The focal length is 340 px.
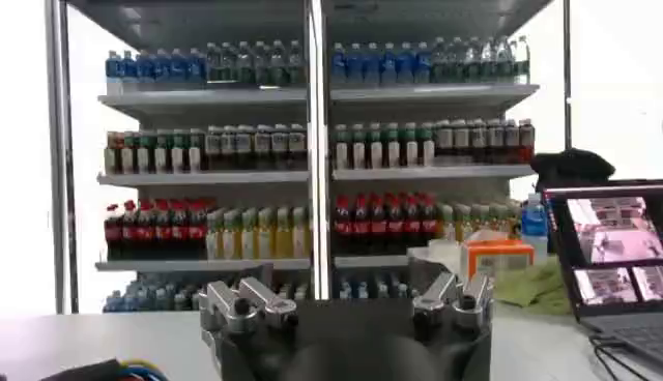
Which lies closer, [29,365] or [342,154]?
[29,365]

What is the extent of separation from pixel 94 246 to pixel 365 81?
1.873 meters

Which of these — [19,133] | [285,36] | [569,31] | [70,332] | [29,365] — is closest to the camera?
[29,365]

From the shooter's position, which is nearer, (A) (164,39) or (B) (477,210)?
(B) (477,210)

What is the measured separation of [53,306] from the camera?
6.831 feet

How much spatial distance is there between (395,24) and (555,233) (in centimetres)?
138.5

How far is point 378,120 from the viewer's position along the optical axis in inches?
66.74

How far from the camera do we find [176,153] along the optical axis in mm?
1451

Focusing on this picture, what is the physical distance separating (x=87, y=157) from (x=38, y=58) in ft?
2.159

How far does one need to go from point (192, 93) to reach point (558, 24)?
1950 mm

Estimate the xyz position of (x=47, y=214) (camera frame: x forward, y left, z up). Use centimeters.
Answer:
(207.5, 176.3, -10.8)

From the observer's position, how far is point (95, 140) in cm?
205.9

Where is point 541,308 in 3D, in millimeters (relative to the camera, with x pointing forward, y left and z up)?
(630, -381, -205)

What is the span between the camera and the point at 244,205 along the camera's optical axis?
1761 millimetres

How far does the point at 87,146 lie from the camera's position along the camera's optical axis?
2061 mm

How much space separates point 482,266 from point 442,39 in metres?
1.093

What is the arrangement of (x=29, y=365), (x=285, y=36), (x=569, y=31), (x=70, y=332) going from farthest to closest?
(x=285, y=36) → (x=569, y=31) → (x=70, y=332) → (x=29, y=365)

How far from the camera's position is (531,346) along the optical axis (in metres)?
0.507

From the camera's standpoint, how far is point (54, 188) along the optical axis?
203.1cm

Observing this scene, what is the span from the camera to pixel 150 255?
1.441m

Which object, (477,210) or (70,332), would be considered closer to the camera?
(70,332)

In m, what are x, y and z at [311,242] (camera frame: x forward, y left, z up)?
(1.314, 0.092, -0.174)

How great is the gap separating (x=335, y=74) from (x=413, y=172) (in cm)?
53.3
